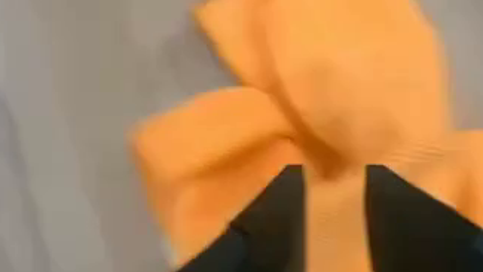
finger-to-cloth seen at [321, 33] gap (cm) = 14.8
